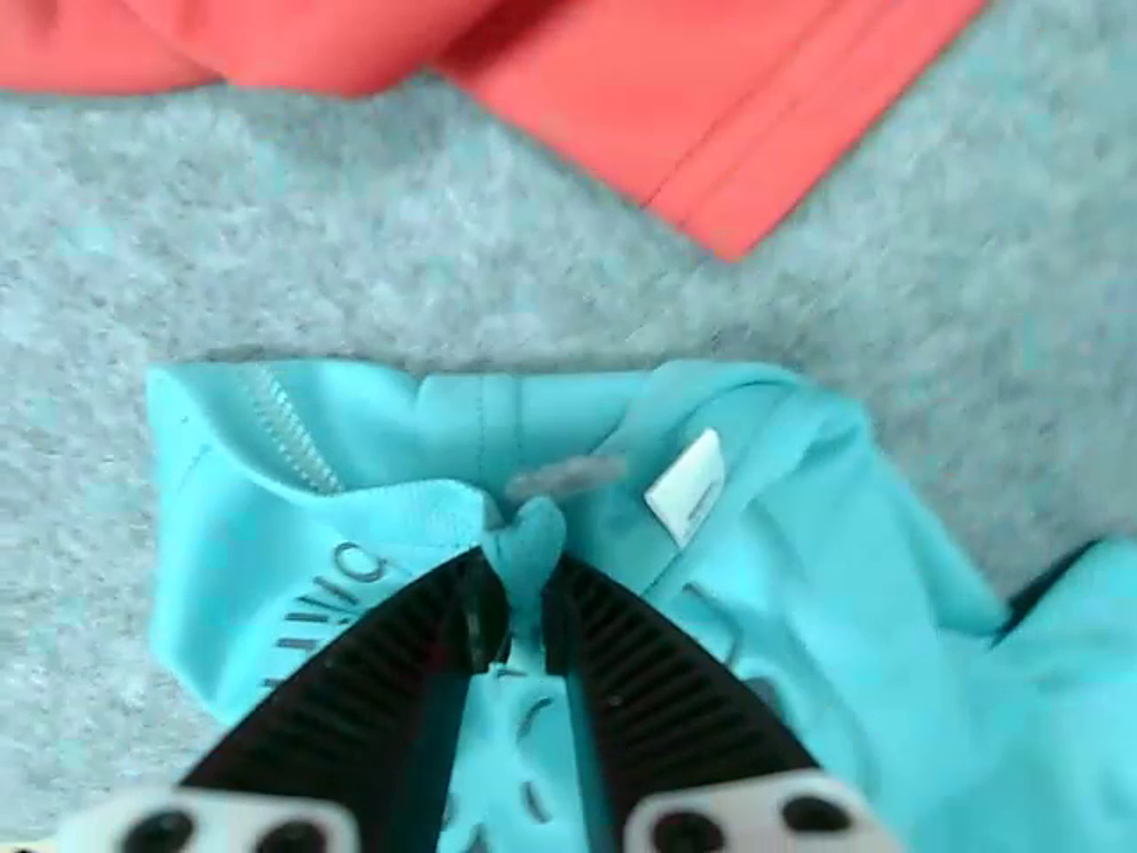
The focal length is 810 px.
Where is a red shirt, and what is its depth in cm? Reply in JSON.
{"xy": [713, 107], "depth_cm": 13.1}
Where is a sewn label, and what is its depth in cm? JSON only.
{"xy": [684, 482], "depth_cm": 14.4}
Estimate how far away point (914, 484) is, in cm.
17.3
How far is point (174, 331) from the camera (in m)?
0.16
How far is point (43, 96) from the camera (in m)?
0.14
